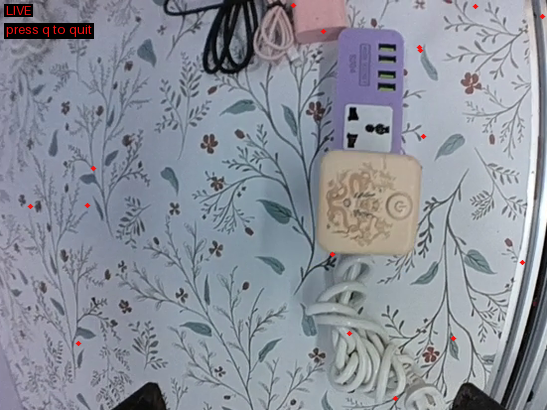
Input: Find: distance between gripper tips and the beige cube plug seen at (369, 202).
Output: The beige cube plug seen at (369, 202) lies roughly 11.4cm from the fingertips.
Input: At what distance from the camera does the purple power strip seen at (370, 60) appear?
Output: The purple power strip seen at (370, 60) has a depth from the camera of 22.0cm.
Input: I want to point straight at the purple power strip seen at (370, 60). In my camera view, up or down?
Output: To face the purple power strip seen at (370, 60) head-on, the arm should shift in its camera frame up.
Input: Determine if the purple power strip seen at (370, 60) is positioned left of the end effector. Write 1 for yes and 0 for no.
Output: 0
